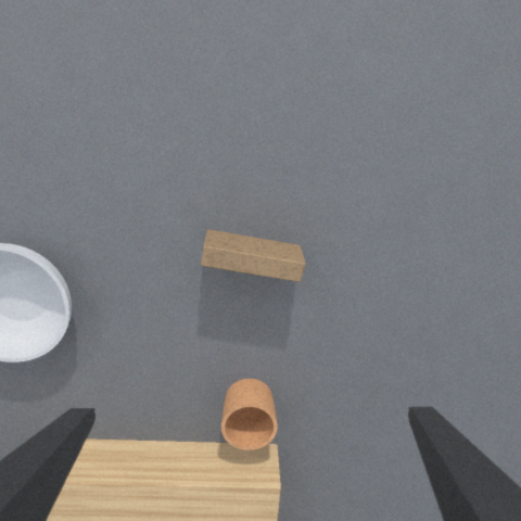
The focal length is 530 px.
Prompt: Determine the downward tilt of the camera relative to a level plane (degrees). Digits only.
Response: 69

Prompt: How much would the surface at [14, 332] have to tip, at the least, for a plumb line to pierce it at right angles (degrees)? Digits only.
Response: 35

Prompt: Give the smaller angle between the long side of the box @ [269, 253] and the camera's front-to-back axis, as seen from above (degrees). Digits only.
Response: 75

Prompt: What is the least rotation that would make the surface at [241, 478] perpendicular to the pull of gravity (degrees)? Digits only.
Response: 90

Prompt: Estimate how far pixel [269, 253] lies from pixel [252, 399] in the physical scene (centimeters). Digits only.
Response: 10.7

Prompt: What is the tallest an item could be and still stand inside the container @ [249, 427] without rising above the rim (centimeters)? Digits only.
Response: 3.1

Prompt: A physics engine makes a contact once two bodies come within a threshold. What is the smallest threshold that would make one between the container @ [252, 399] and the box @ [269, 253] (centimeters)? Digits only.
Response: 9.3

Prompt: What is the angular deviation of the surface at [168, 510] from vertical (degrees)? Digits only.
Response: 90

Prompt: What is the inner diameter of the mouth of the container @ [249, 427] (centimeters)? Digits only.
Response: 3.4

